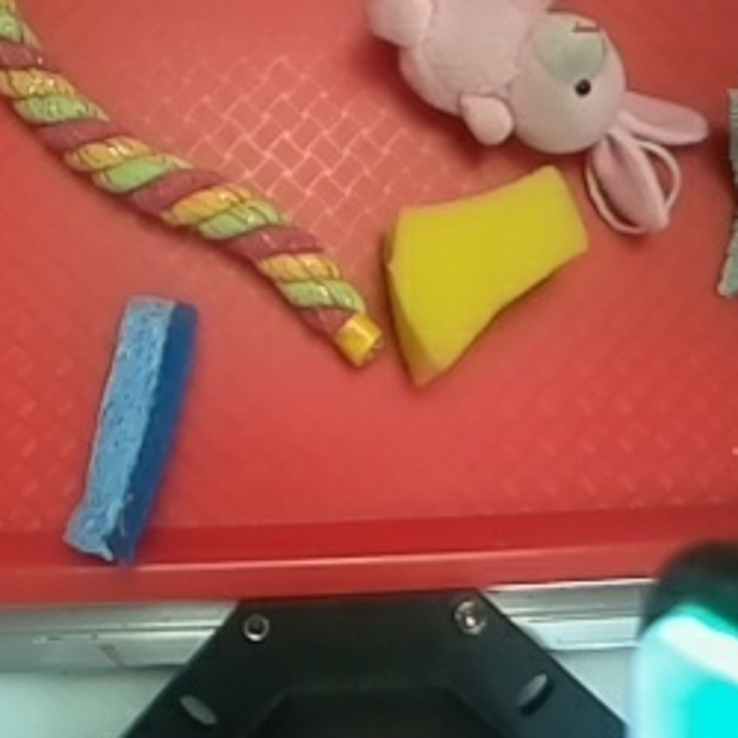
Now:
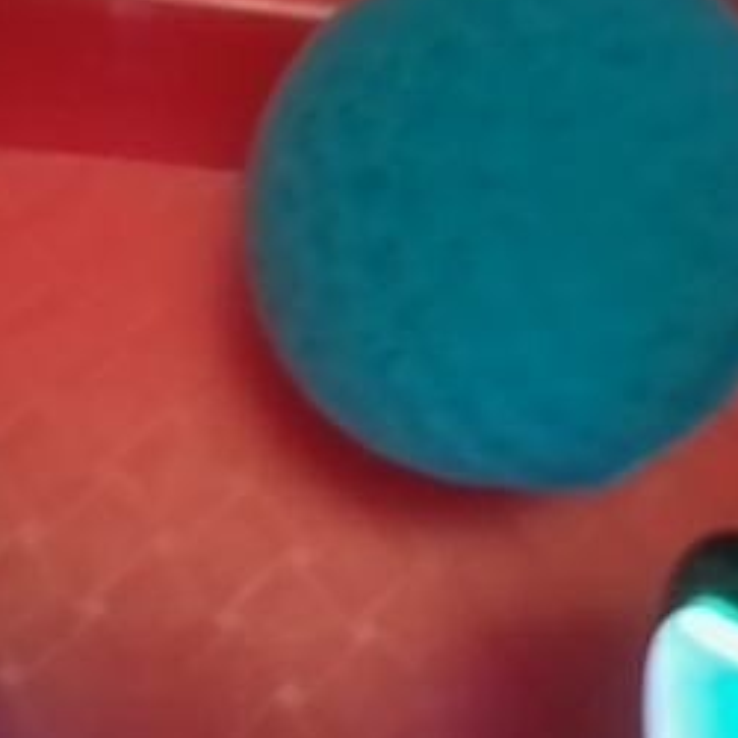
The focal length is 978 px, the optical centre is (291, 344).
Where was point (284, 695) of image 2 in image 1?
out of view
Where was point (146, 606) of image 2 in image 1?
out of view
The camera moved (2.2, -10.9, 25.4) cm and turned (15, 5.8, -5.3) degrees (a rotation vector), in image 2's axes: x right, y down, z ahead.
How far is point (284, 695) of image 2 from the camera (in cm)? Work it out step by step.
Match in image 1: out of view, so can't triangulate
Depth by eye ~ 8.1 cm
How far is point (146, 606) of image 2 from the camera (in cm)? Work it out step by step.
Match in image 1: out of view, so can't triangulate
Depth by eye ~ 8.2 cm
